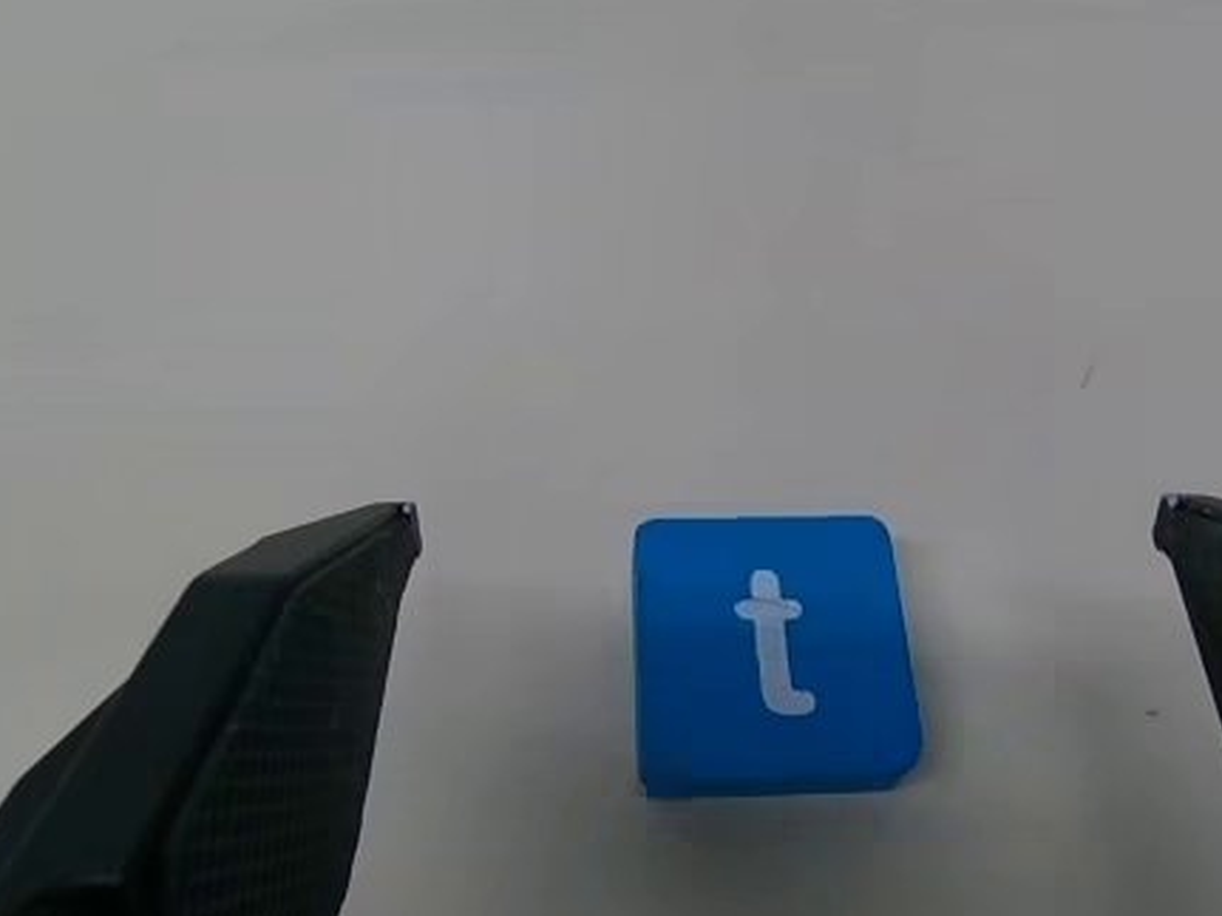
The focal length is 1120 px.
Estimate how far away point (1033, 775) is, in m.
0.13
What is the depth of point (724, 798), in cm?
13.0
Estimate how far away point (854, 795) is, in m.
0.13
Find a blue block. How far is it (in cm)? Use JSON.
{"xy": [769, 619], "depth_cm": 13.4}
